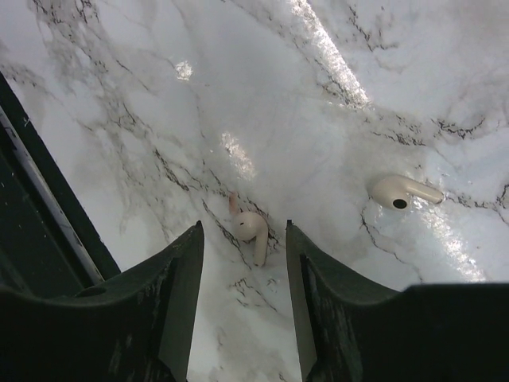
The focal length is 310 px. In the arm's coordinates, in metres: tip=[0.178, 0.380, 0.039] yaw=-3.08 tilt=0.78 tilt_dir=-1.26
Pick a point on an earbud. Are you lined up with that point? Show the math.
Earbud: pixel (391, 192)
Going straight down, the gripper lands at: (252, 226)
Error right in the image ≈ 0.066 m
Error up in the image ≈ 0.020 m
Image right, in the arm's axes = (cos(yaw), sin(yaw)) = (cos(-3.08), sin(-3.08)) = (-0.998, -0.062)
Image up, in the arm's axes = (-sin(yaw), cos(yaw)) = (0.062, -0.998)
Move = error right · image right + error up · image up = 0.066 · (-0.998, -0.062) + 0.020 · (0.062, -0.998) = (-0.065, -0.024) m
Goal = tip + move = (0.178, 0.380) + (-0.065, -0.024) = (0.113, 0.356) m
Distance to move = √((-0.065)² + (-0.024)²) = 0.069 m
Lined up (within 0.02 m)? 0.069 ≥ 0.02, so no
